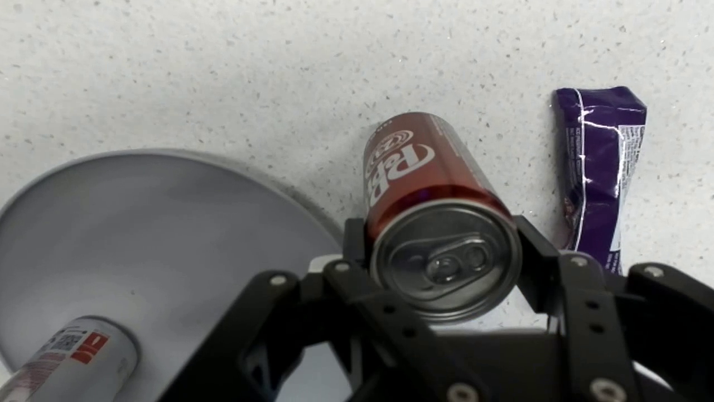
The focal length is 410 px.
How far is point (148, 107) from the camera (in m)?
0.237
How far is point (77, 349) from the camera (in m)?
0.260
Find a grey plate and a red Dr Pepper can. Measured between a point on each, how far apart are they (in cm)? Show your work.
Grey plate: pixel (142, 232), depth ≈ 26.4 cm
Red Dr Pepper can: pixel (442, 233), depth ≈ 14.4 cm
Offset in the image plane ≈ 17.1 cm
Depth offset = 26.4 - 14.4 = 12.0 cm
Total distance = √(offset in the image plane² + depth offset²) = √(17.1² + 12.0²) = 20.9 cm
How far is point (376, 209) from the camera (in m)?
0.157
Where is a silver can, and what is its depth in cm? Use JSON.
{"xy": [78, 370], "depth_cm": 25.0}
